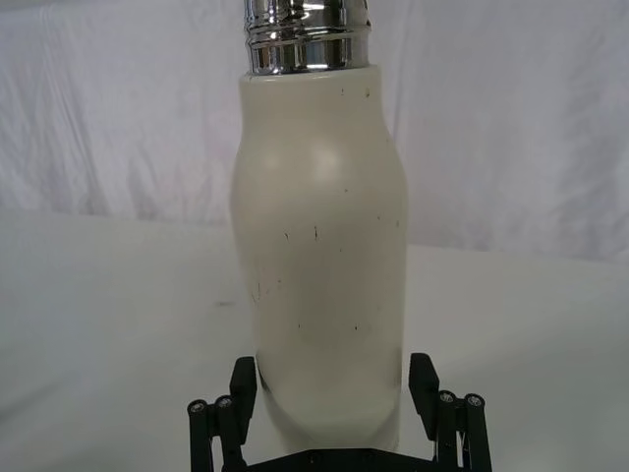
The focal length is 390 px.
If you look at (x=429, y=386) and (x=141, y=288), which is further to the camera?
(x=141, y=288)

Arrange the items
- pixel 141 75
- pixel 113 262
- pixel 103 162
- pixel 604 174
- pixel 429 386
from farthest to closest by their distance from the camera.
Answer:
pixel 103 162
pixel 141 75
pixel 113 262
pixel 604 174
pixel 429 386

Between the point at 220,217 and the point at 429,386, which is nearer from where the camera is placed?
the point at 429,386

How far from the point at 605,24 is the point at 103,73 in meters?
0.631

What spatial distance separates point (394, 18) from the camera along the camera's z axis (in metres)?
0.413

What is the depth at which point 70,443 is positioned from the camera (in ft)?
0.802

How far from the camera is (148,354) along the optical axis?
320 mm

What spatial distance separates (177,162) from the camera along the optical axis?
59.5 centimetres

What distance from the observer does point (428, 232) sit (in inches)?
19.73

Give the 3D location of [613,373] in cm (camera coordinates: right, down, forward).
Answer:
(20.4, 9.0, 26.5)

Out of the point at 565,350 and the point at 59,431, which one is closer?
the point at 59,431

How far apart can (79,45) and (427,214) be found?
562 mm

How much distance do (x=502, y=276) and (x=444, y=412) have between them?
28.4 cm

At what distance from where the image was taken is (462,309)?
346 millimetres

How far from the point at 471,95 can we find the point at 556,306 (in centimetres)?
23.7

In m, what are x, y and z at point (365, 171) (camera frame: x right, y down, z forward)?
(0.014, -0.021, 0.114)

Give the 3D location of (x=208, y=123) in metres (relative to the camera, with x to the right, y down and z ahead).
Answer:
(-0.155, -0.168, 0.547)

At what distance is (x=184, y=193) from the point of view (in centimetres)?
61.4

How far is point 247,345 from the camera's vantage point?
321 mm

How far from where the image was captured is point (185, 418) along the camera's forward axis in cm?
25.7

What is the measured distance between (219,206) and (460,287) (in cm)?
38.1

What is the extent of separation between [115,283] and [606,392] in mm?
461

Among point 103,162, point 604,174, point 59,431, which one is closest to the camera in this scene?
point 59,431
